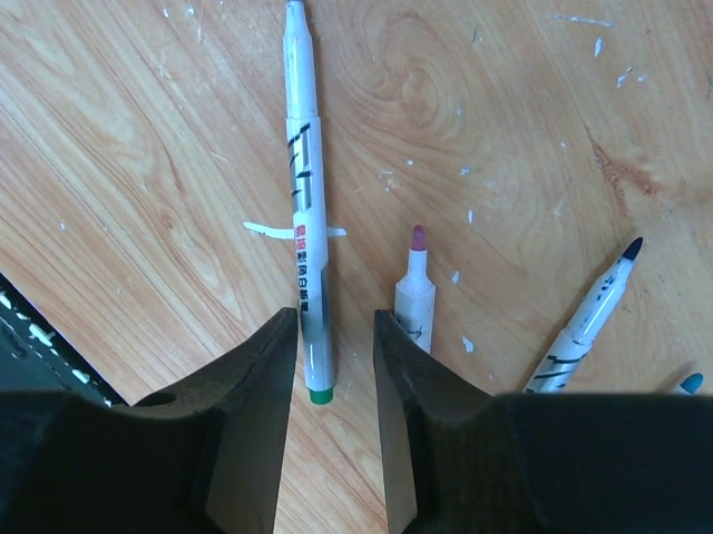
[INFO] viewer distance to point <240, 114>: 131 mm
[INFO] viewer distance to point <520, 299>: 142 mm
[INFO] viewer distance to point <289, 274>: 149 mm
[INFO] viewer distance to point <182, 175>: 141 mm
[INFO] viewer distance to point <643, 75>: 113 mm
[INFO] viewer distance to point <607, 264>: 134 mm
